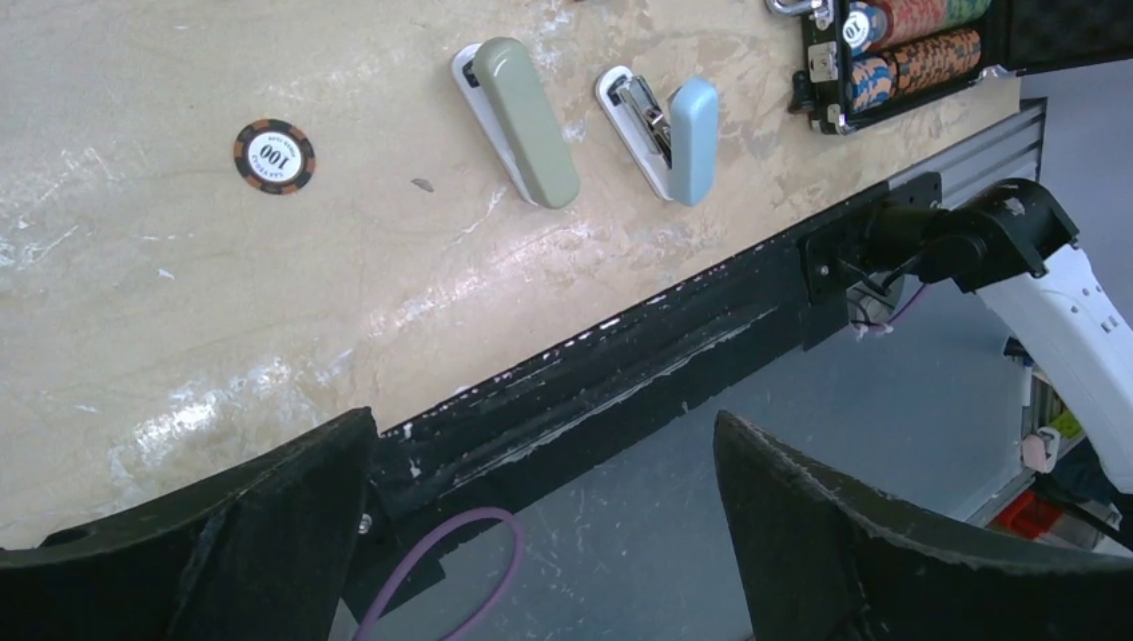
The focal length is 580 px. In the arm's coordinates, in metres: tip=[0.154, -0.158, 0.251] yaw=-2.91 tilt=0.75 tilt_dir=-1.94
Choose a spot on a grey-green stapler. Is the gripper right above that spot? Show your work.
Grey-green stapler: at (528, 120)
Where the gripper would land: (377, 278)
Gap right in the image ≈ 0.080 m
Gap up in the image ≈ 0.093 m
Image right, in the arm's axes = (cos(yaw), sin(yaw)) = (cos(-2.91), sin(-2.91)) = (-0.973, -0.230)
Image up, in the arm's axes = (-sin(yaw), cos(yaw)) = (0.230, -0.973)
Move = gap right · image right + gap up · image up = 0.080 · (-0.973, -0.230) + 0.093 · (0.230, -0.973) = (-0.056, -0.109) m
Goal = tip + move = (0.154, -0.158) + (-0.056, -0.109) = (0.098, -0.267) m
Length of the move = √((-0.056)² + (-0.109)²) = 0.123 m
Lined up (within 0.02 m)? 0.123 ≥ 0.02, so no
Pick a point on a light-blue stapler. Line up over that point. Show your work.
Light-blue stapler: at (676, 134)
Where the gripper would land: (377, 278)
Gap right in the image ≈ 0.173 m
Gap up in the image ≈ 0.089 m
Image right, in the arm's axes = (cos(yaw), sin(yaw)) = (cos(-2.91), sin(-2.91)) = (-0.973, -0.230)
Image up, in the arm's axes = (-sin(yaw), cos(yaw)) = (0.230, -0.973)
Move = gap right · image right + gap up · image up = 0.173 · (-0.973, -0.230) + 0.089 · (0.230, -0.973) = (-0.148, -0.126) m
Goal = tip + move = (0.154, -0.158) + (-0.148, -0.126) = (0.006, -0.284) m
Length of the move = √((-0.148)² + (-0.126)²) = 0.194 m
Lined up already (within 0.02 m)? 0.194 ≥ 0.02, so no
